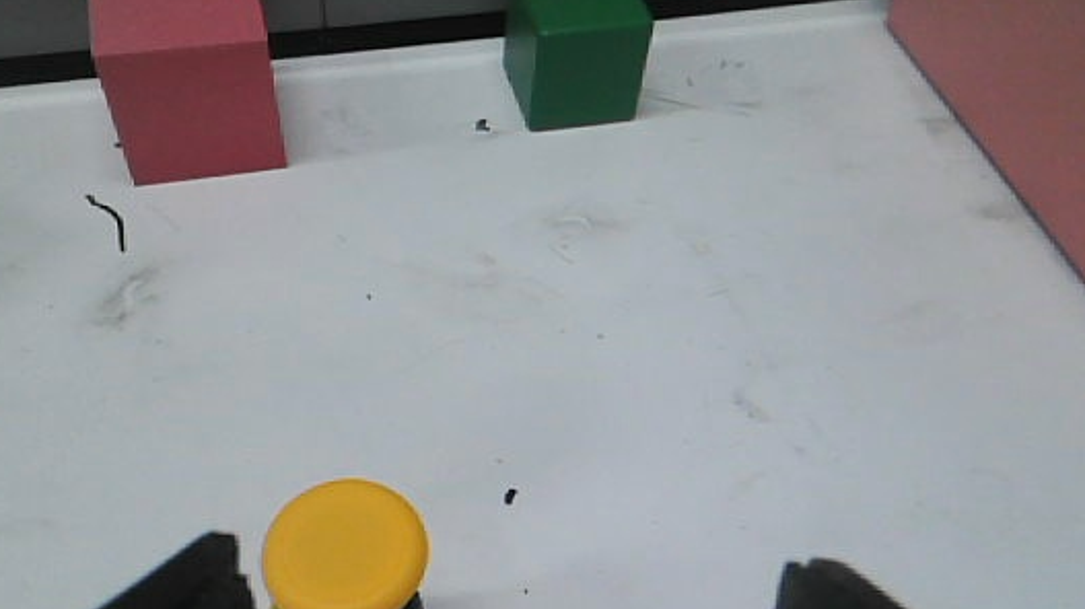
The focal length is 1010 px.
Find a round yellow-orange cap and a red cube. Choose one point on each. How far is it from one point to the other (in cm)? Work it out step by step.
Round yellow-orange cap: pixel (346, 554), depth: about 22.6 cm
Red cube: pixel (182, 52), depth: about 35.5 cm
Offset across the image: about 17.4 cm
Depth offset = 35.5 - 22.6 = 12.9 cm
Straight-line distance = sqrt(offset across the image^2 + depth offset^2) = sqrt(17.4^2 + 12.9^2) = 21.7 cm
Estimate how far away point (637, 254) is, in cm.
39.6
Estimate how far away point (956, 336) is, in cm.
38.2
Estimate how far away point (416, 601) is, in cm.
25.8
